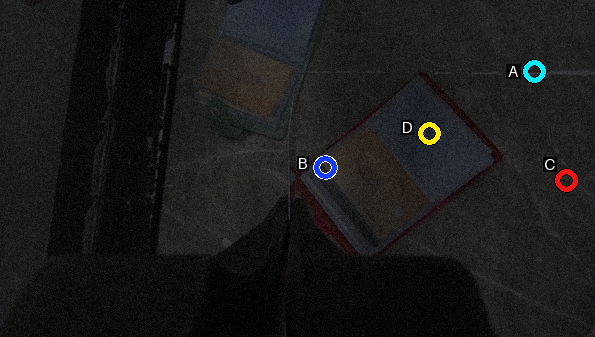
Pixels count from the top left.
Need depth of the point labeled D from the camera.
26.2 cm

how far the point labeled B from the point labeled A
20.4 cm

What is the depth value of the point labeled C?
25.5 cm

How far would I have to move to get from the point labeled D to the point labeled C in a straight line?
12.1 cm

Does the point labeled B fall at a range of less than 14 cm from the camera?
no

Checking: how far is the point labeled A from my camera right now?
26.8 cm

